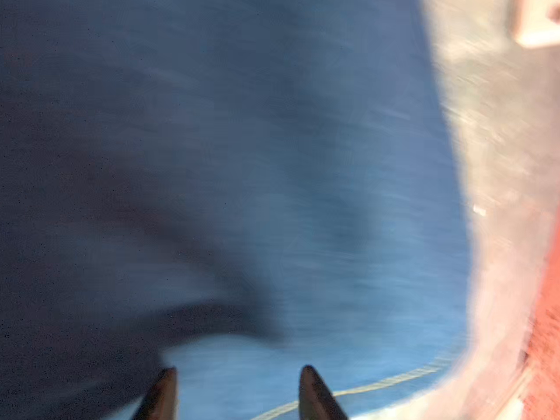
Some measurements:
point column 82, row 414-point column 493, row 74 closer to camera: Point column 82, row 414
point column 476, row 116 depth (from camera): 23 cm
point column 82, row 414 / point column 513, row 214 distance: 38 cm
